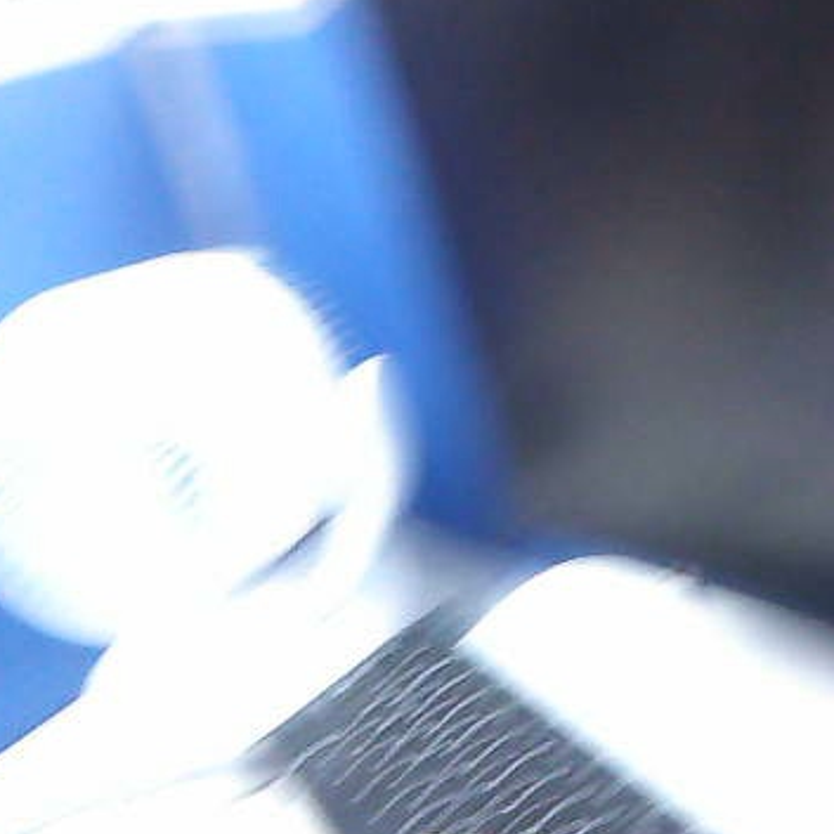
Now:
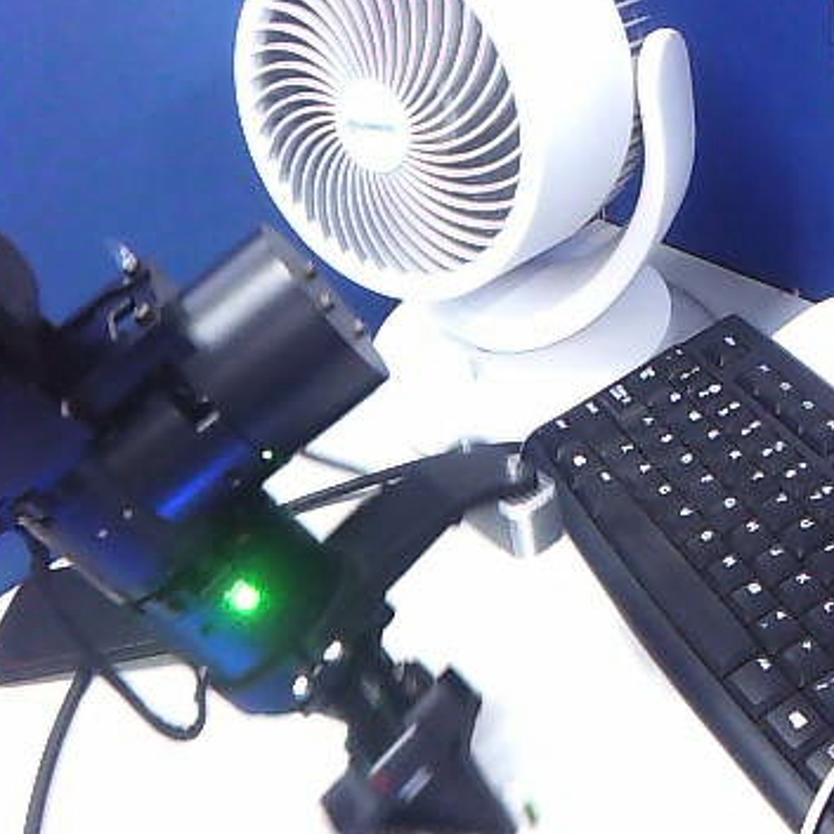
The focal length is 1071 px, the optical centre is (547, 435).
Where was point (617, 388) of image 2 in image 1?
[341, 684]
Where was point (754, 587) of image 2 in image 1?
out of view
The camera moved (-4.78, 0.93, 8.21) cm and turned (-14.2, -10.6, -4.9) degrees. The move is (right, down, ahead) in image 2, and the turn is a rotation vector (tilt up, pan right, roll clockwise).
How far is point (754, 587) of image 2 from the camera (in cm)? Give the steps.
Same point in image 1: out of view, so can't triangulate
Estimated depth ~ 46.9 cm
